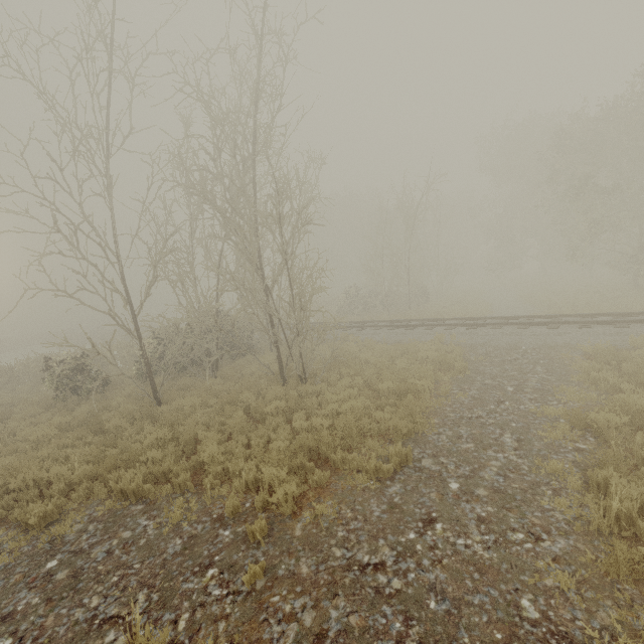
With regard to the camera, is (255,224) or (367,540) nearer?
(367,540)

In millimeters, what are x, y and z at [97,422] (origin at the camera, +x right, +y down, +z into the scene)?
(-7410, 3299, 10609)

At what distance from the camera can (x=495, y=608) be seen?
376 cm

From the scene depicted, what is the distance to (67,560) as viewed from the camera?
5453mm

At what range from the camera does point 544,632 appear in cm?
345

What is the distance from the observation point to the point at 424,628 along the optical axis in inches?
144

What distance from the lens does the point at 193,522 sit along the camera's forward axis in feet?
19.4

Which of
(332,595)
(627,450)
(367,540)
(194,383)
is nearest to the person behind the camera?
(332,595)

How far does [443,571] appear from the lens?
430 cm

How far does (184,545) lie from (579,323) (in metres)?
15.1

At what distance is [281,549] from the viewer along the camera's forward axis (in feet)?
16.5

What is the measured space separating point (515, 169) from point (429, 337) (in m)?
25.8

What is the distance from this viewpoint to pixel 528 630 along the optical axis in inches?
137

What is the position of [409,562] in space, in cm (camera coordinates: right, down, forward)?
(121, 336, 449)

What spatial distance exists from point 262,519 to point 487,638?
137 inches

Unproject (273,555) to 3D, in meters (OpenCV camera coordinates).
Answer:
(-0.75, 3.59, 4.94)

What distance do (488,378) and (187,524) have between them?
9.42 metres

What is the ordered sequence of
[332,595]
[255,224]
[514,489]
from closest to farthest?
[332,595], [514,489], [255,224]

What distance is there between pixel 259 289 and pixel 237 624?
10232 millimetres

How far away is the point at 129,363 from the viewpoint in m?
20.3

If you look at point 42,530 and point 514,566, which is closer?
point 514,566

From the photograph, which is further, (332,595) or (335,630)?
(332,595)
